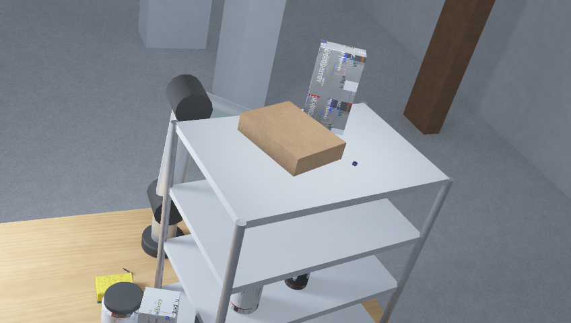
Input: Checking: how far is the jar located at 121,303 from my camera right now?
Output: From where the picture was taken, the jar located at 121,303 is about 1.17 m away.
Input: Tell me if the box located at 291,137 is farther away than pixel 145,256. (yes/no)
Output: No
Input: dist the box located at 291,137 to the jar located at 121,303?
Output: The estimated distance from the jar located at 121,303 to the box located at 291,137 is 0.51 m.
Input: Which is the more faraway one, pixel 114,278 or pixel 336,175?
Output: From the camera's viewpoint, the farther of pixel 114,278 and pixel 336,175 is pixel 114,278.
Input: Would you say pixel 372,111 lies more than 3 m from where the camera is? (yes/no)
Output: No
